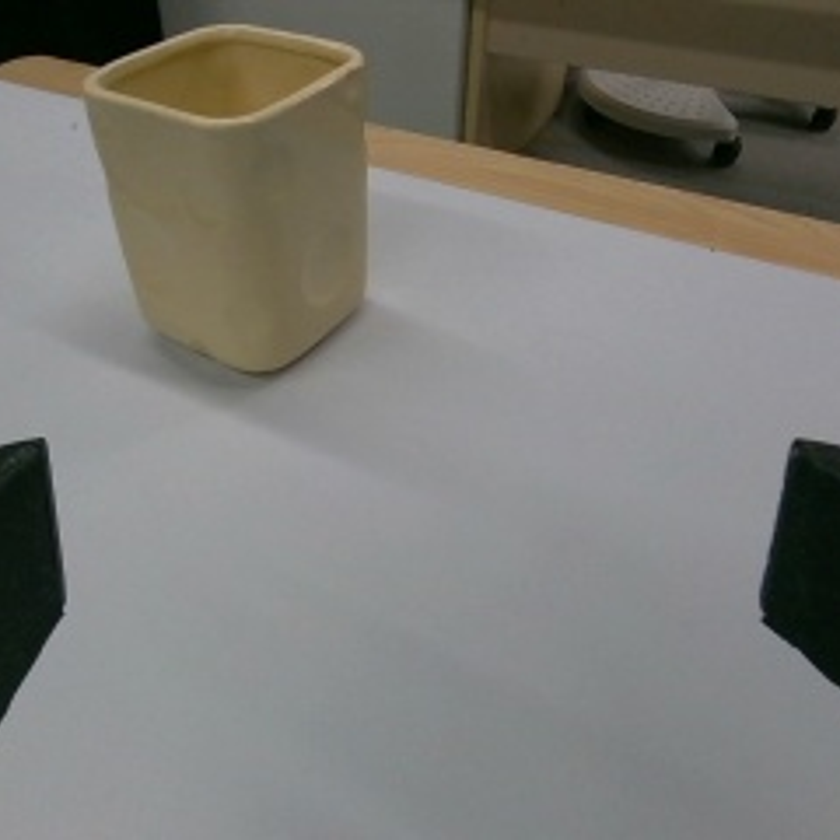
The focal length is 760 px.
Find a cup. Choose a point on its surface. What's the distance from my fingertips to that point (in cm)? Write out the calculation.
Where the fingertips would meet: at (401, 463), depth ≈ 11.2 cm
Cup: at (274, 117), depth ≈ 24.0 cm
Forward = object depth − fingertip depth = 24.0 − 11.2 = 12.8 cm
Right of the fingertips ≈ -3.0 cm
Down from the fingertips ≈ -10.2 cm
Straight-line distance = √(forward² + right² + down²) = √(12.8² + (-3.0)² + (-10.2)²) = 16.6 cm
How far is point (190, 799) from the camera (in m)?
0.192
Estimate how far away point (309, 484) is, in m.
0.269
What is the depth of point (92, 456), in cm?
28.2
